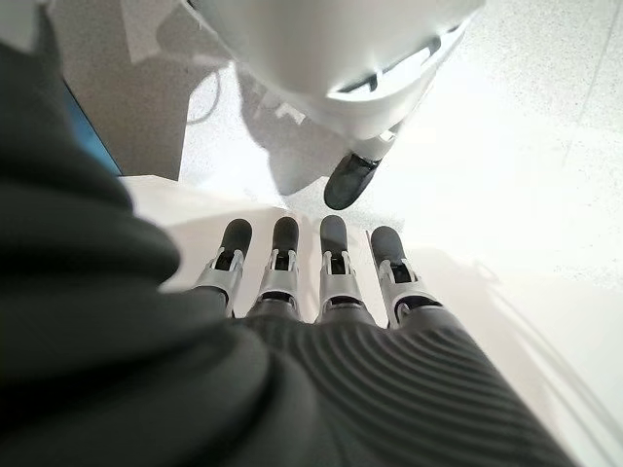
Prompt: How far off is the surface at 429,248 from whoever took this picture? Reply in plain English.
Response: Approximately 0.559 m.

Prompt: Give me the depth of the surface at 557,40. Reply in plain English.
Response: 0.457 m.

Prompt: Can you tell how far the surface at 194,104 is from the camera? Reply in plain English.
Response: Somewhere near 0.581 m.

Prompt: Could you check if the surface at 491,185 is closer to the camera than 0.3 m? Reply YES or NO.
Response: NO

